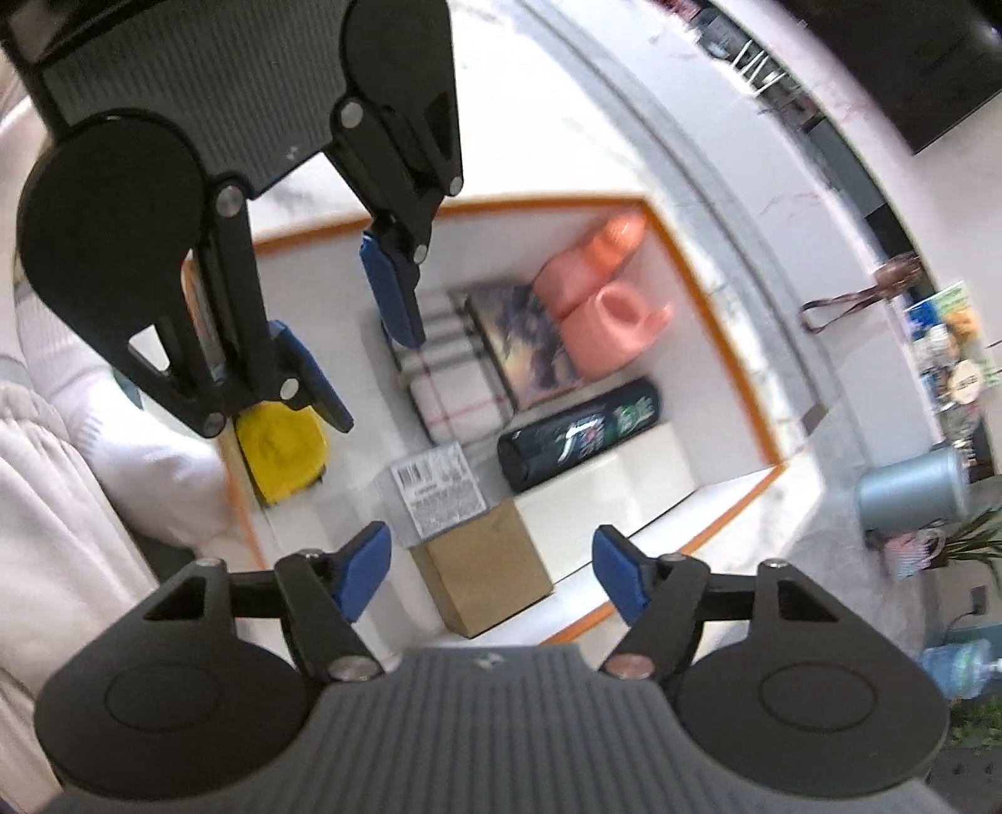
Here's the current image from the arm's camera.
**Do you think the dark shampoo bottle located at (580,432) is too wide for the gripper fingers if they open to 2 inches? Yes or no?**
No

**Take the cardboard box located at (483,573) as the reference point: in the frame, is the dark shampoo bottle located at (580,432) up or down from it?**
Up

**Considering only the image's vertical axis, to reach the cardboard box located at (483,573), which way does the checked pouch located at (445,389) need to move?**
Down

